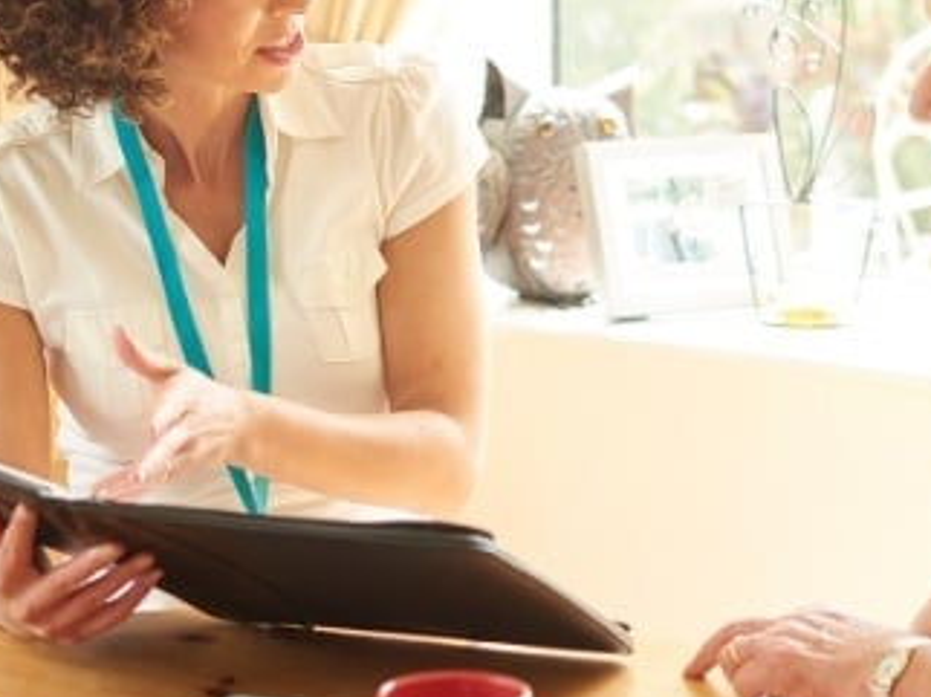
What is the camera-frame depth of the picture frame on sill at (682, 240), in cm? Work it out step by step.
Opposite edges: (591, 228), (785, 228)
Real size across the line of sight ≈ 21.6 cm
Apparent size = 785 − 591 = 194 px
Focal length ≈ 2990 px
Depth = focal length × real size ÷ apparent size = 2990 × 21.6 ÷ 194 = 332.9 cm
